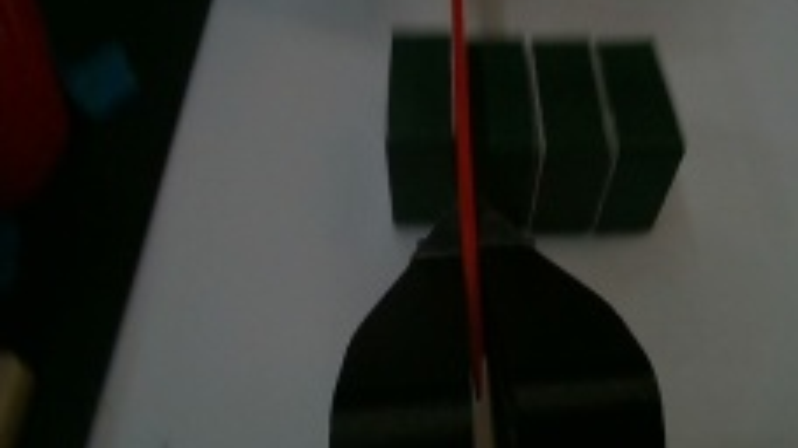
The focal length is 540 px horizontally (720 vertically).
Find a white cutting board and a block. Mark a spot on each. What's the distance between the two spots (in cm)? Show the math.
White cutting board: at (761, 299), depth ~ 17.7 cm
Block: at (649, 141), depth ~ 15.8 cm
Offset in the image plane ~ 5.9 cm
Depth offset = 17.7 - 15.8 = 1.9 cm
Total distance = sqrt(offset in the image plane**2 + depth offset**2) = sqrt(5.9**2 + 1.9**2) = 6.2 cm
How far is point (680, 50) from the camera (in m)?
0.23
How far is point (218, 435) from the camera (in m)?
0.15
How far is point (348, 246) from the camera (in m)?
0.18
